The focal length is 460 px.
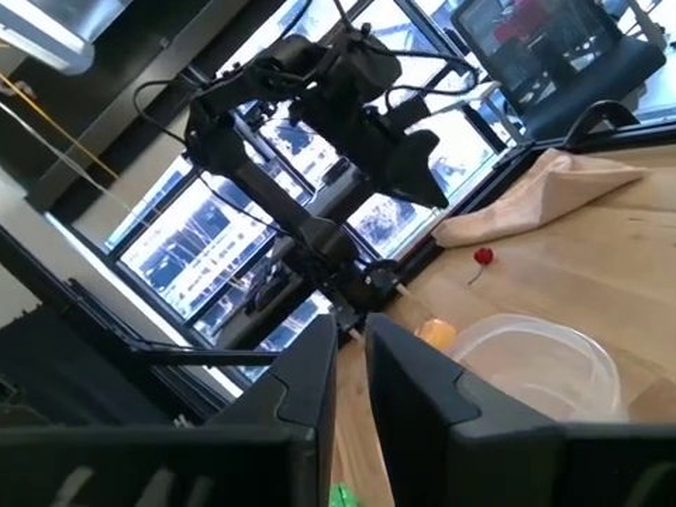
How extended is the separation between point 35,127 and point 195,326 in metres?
1.79

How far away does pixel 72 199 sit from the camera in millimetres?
3131

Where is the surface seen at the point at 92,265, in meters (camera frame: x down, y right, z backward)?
(0.082, -1.710, -3.035)

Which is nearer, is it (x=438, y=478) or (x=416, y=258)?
(x=438, y=478)

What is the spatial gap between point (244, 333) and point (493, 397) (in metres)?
1.12

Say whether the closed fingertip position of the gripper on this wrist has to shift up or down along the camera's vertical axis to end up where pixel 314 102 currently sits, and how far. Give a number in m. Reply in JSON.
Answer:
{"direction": "up", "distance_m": 0.199}

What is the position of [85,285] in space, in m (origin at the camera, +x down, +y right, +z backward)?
(0.218, -1.749, -3.012)

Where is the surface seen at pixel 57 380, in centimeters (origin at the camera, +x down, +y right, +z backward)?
(70.5, -155.6, -239.4)

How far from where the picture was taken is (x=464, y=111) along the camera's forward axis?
277.0cm

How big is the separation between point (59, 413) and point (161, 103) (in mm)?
2108

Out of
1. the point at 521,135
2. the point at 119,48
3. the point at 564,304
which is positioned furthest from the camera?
the point at 119,48

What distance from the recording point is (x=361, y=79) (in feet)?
1.62

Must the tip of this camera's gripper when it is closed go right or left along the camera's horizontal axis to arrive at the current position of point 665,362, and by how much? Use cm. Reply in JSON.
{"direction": "right", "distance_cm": 22.0}

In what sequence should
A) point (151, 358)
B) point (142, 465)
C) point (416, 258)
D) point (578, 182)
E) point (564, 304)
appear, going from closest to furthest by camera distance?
point (142, 465), point (564, 304), point (578, 182), point (151, 358), point (416, 258)

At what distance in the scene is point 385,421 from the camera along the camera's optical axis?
8.7 cm

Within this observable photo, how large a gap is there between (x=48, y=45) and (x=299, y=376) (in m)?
2.74

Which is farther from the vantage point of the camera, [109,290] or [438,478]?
[109,290]

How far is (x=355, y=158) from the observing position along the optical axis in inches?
22.09

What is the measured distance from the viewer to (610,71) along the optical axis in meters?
2.04

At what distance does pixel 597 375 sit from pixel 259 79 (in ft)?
1.58

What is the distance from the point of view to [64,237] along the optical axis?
301.0 centimetres

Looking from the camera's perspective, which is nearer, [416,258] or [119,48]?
[416,258]

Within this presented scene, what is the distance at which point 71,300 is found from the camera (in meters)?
0.69

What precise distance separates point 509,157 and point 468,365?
54.5 centimetres

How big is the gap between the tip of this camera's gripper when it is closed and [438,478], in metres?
0.05

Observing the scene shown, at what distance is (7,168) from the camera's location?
3.00 meters

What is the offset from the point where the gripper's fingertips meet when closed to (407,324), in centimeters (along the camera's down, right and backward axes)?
(8.5, 9.6, -55.7)
